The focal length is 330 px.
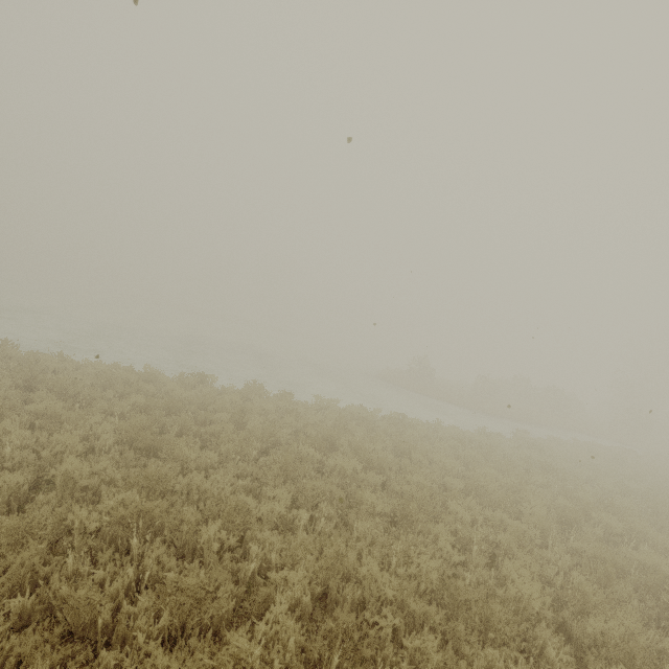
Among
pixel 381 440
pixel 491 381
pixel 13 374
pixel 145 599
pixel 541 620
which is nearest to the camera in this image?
pixel 145 599

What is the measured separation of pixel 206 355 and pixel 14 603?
18.8 metres

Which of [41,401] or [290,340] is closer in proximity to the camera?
[41,401]

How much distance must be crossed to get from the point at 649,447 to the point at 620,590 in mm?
29051

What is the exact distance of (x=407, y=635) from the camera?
3891mm

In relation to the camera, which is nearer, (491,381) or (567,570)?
(567,570)

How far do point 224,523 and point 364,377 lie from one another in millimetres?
24176

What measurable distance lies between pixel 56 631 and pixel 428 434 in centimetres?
1179

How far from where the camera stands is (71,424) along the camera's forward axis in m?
6.87

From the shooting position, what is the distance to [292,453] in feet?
26.7

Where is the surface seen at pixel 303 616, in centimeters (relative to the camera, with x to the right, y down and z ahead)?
(-38, 344, 408)

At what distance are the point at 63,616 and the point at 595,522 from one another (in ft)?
35.7

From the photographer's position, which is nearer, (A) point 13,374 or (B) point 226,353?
(A) point 13,374

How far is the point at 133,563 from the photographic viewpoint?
4371mm

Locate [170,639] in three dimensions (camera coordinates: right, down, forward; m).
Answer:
(-1.70, 3.17, 3.48)

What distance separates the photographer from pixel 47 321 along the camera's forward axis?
20328mm

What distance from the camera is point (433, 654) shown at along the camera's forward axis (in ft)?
11.2

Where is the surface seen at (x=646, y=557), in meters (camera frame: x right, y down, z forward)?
(6.23, 4.45, 6.68)

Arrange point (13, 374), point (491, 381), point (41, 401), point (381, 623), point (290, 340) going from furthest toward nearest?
1. point (290, 340)
2. point (491, 381)
3. point (13, 374)
4. point (41, 401)
5. point (381, 623)

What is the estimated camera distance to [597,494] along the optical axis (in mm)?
11000

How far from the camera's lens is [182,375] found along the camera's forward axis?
1237cm
